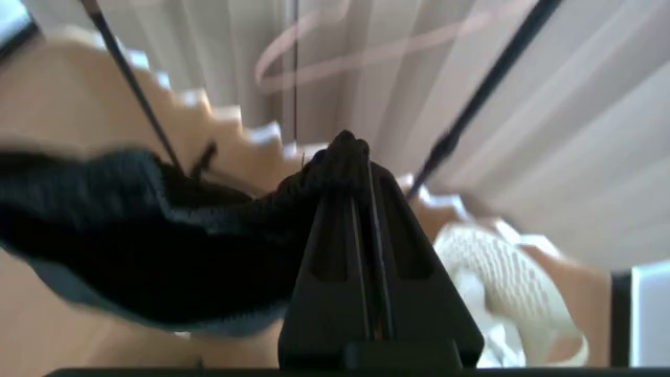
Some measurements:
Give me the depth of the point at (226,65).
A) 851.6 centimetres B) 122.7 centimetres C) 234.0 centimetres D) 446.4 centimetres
B
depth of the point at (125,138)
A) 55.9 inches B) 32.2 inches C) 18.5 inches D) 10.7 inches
A
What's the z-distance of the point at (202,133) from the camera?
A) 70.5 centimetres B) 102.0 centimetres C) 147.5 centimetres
C
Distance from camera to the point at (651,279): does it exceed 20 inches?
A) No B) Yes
B
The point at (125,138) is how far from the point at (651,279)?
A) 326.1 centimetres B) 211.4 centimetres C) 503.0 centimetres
B
